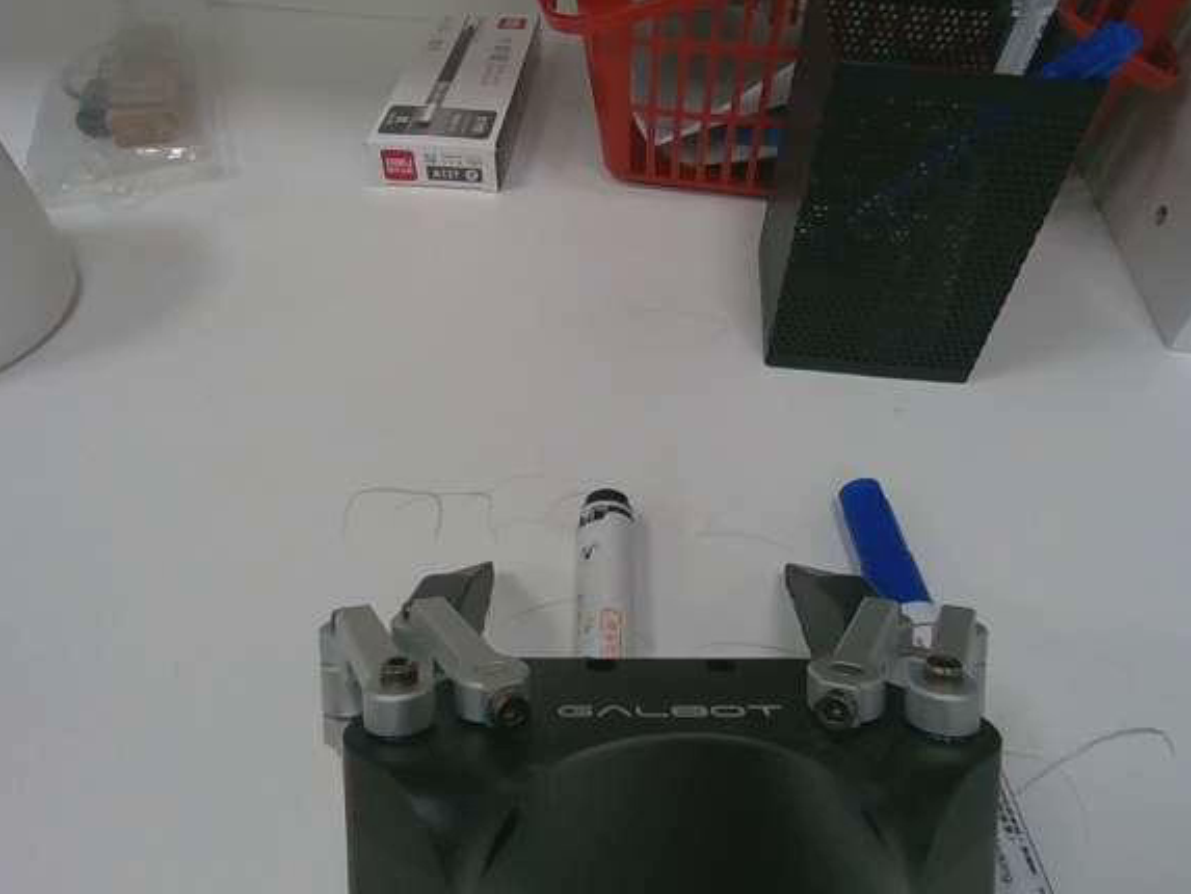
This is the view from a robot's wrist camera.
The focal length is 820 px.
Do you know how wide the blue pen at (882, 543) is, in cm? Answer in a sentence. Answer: The width across the blue pen at (882, 543) works out to 1.5 centimeters.
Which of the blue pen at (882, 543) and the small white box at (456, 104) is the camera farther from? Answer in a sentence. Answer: Out of the blue pen at (882, 543) and the small white box at (456, 104), the one further from the camera is the small white box.
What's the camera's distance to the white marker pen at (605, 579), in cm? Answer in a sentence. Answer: From the lens, the white marker pen at (605, 579) is about 21.3 centimeters away.
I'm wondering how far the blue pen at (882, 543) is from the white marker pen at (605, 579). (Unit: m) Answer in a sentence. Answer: The real-world distance between the white marker pen at (605, 579) and the blue pen at (882, 543) is approximately 0.077 meters.
